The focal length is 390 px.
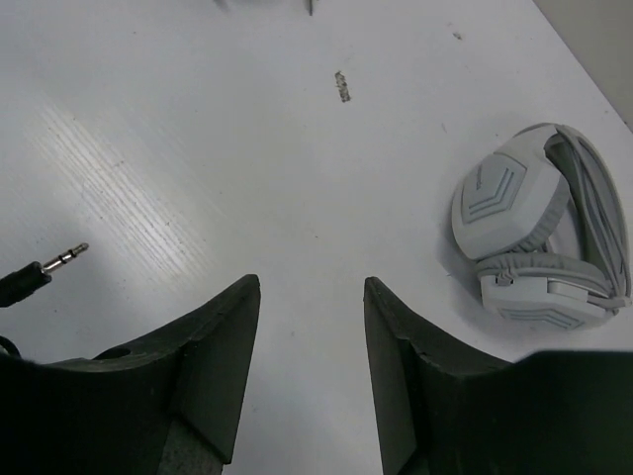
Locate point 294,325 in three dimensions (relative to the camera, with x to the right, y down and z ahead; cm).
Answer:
(-2.5, 7.2, 31.1)

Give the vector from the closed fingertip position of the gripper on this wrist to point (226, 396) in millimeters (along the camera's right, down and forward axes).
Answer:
(-20, 24, -47)

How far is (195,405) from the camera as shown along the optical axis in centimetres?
7.9

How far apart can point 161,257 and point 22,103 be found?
147 millimetres

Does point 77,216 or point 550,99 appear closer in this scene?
point 77,216

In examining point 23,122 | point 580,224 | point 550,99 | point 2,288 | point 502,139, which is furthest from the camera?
point 550,99

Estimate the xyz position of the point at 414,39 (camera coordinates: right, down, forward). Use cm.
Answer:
(9.4, -20.6, 40.6)

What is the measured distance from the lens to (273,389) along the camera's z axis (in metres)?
0.30

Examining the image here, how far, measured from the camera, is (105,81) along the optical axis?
0.30m

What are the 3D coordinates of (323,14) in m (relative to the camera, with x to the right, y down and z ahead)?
(-0.001, -0.213, 0.373)

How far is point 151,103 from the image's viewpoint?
0.30m

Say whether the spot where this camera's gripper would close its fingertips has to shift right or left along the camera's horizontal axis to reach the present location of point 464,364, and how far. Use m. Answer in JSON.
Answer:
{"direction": "right", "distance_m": 0.030}

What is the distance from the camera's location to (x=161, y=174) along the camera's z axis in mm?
298

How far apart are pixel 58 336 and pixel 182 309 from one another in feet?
0.26

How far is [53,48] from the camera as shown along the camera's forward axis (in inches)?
11.33

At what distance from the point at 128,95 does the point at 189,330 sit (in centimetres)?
27.6

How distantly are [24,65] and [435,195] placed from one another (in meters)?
0.35

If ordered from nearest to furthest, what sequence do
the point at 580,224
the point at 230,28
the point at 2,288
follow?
1. the point at 2,288
2. the point at 230,28
3. the point at 580,224

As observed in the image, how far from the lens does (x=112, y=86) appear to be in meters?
0.30

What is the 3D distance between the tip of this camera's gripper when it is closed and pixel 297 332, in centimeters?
17.2

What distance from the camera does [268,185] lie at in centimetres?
32.4

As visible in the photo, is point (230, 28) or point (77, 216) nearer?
point (77, 216)

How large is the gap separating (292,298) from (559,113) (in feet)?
1.29

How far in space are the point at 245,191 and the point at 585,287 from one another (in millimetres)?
273

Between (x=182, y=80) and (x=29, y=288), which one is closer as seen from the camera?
(x=29, y=288)

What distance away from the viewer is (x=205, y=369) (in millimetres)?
85

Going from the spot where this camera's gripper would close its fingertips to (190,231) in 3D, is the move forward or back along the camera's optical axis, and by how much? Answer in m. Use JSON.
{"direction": "forward", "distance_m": 0.148}
